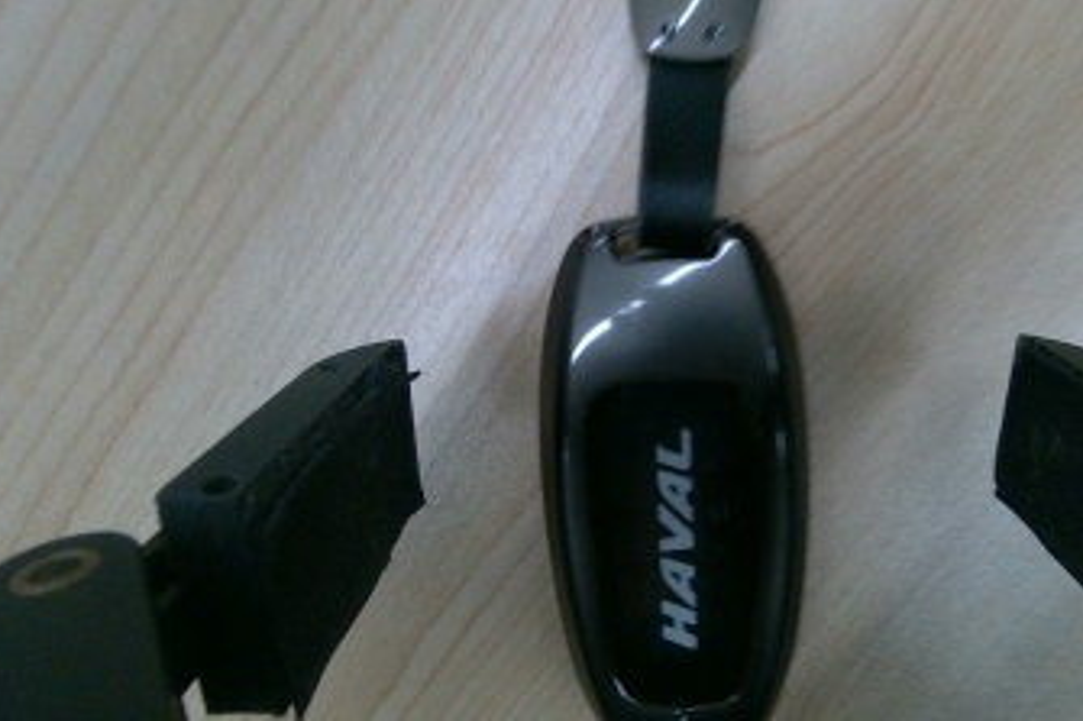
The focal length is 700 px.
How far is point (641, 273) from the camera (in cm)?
10.1
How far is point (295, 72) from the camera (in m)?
0.115
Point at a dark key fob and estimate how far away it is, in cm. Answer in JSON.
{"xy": [674, 425], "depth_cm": 10.5}
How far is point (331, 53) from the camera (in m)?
0.114
